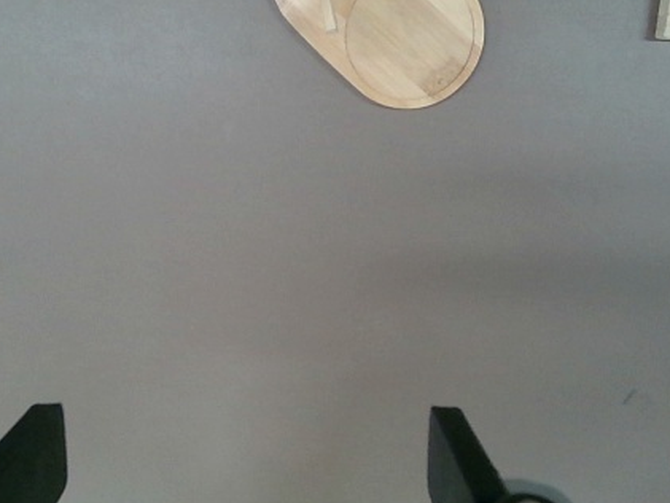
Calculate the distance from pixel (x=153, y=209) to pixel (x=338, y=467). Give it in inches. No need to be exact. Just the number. 14
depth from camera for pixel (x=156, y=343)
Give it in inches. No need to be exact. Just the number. 26
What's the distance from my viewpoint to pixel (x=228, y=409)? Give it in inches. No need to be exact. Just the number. 26
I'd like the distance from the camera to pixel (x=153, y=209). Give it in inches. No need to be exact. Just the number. 24
